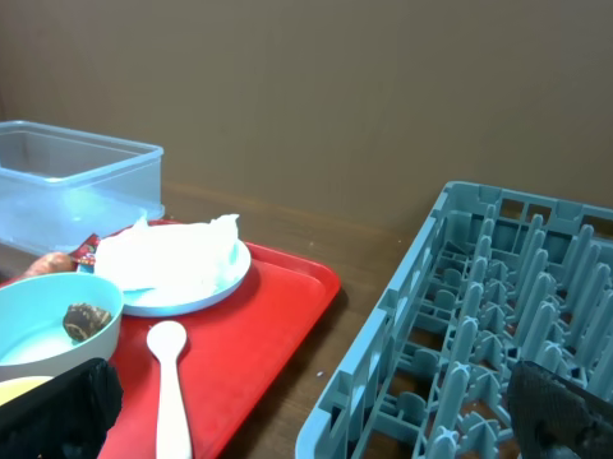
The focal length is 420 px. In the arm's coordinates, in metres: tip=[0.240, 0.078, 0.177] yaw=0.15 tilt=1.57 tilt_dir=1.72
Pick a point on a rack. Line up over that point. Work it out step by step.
Rack: pixel (545, 319)
Going straight down, the gripper lands: below the image
Error right in the image ≈ 0.219 m
Error up in the image ≈ 0.233 m
Image right, in the arm's axes = (cos(yaw), sin(yaw)) = (cos(0.15), sin(0.15)) = (0.989, 0.149)
Image up, in the arm's axes = (-sin(yaw), cos(yaw)) = (-0.149, 0.989)
Move = error right * image right + error up * image up = 0.219 * (0.989, 0.149) + 0.233 * (-0.149, 0.989) = (0.182, 0.263) m
Target = tip + move = (0.240, 0.078) + (0.182, 0.263) = (0.422, 0.341) m
Distance to move = sqrt(0.182^2 + 0.263^2) = 0.320 m
Lined up to begin with (within 0.02 m)? 0.320 >= 0.02, so no
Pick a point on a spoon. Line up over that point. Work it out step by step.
Spoon: pixel (169, 383)
Going straight down, the gripper lands: below the image
Error right in the image ≈ -0.101 m
Error up in the image ≈ 0.178 m
Image right, in the arm's axes = (cos(yaw), sin(yaw)) = (cos(0.15), sin(0.15)) = (0.989, 0.149)
Image up, in the arm's axes = (-sin(yaw), cos(yaw)) = (-0.149, 0.989)
Move = error right * image right + error up * image up = -0.101 * (0.989, 0.149) + 0.178 * (-0.149, 0.989) = (-0.126, 0.161) m
Target = tip + move = (0.240, 0.078) + (-0.126, 0.161) = (0.114, 0.239) m
Distance to move = sqrt((-0.126)^2 + 0.161^2) = 0.204 m
Lined up to begin with (within 0.02 m)? 0.204 >= 0.02, so no
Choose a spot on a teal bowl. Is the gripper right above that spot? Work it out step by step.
Teal bowl: pixel (28, 332)
Going straight down, the gripper lands: below the image
Error right in the image ≈ -0.239 m
Error up in the image ≈ 0.219 m
Image right, in the arm's axes = (cos(yaw), sin(yaw)) = (cos(0.15), sin(0.15)) = (0.989, 0.149)
Image up, in the arm's axes = (-sin(yaw), cos(yaw)) = (-0.149, 0.989)
Move = error right * image right + error up * image up = -0.239 * (0.989, 0.149) + 0.219 * (-0.149, 0.989) = (-0.269, 0.181) m
Target = tip + move = (0.240, 0.078) + (-0.269, 0.181) = (-0.029, 0.259) m
Distance to move = sqrt((-0.269)^2 + 0.181^2) = 0.324 m
Lined up (within 0.02 m)? 0.324 >= 0.02, so no
